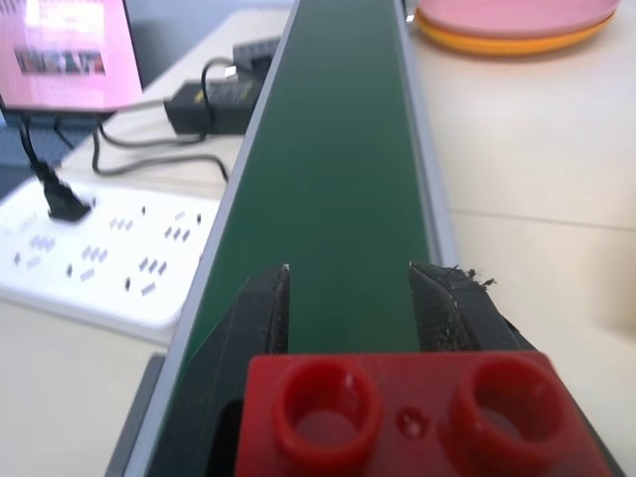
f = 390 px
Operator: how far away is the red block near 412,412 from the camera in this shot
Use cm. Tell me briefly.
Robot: 5.5 centimetres.
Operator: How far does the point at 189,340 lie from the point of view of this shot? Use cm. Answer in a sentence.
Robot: The point at 189,340 sits about 13.6 centimetres away.
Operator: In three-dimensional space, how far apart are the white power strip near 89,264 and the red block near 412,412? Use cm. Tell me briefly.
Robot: Just about 24.4 centimetres.
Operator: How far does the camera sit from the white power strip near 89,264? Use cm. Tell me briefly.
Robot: Close to 24.3 centimetres.
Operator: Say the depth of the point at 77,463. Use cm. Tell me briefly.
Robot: Maybe 17.6 centimetres.
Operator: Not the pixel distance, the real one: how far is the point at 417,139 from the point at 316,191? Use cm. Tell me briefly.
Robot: 6.6 centimetres or so.
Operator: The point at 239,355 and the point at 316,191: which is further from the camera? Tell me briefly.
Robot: The point at 316,191, I'd say.
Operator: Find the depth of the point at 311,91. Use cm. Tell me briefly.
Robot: Approximately 25.3 centimetres.
